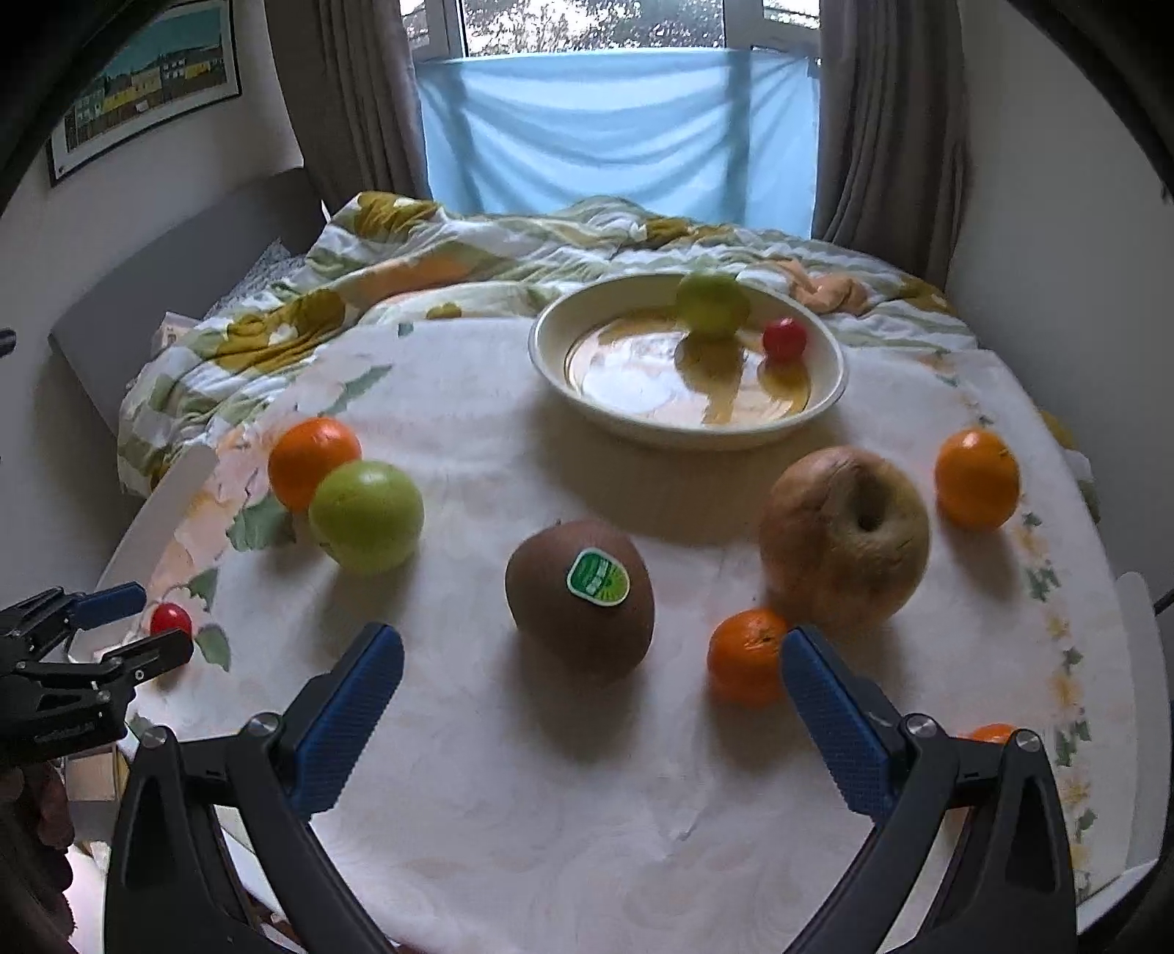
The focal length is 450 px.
In a horizontally flipped copy of this photo, is the kiwi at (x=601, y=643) to the left or right of the red fruit at (x=784, y=339)? right
Which side of the frame, left or right, would you cut away to lose the small green fruit at (x=368, y=508) while keeping the red fruit at (x=784, y=339)? left
To make 'the kiwi is ___ the camera than the red fruit at (x=784, y=339)' true, which would you put in the blank, farther from or closer to? closer to
Advising a photographer using on-camera flash on two matching objects: which risks being underexposed, the red fruit at (x=784, y=339) or the kiwi? the red fruit
Would a gripper nudging the small green fruit at (x=368, y=508) straight to the image's closest side edge push it right or left? left
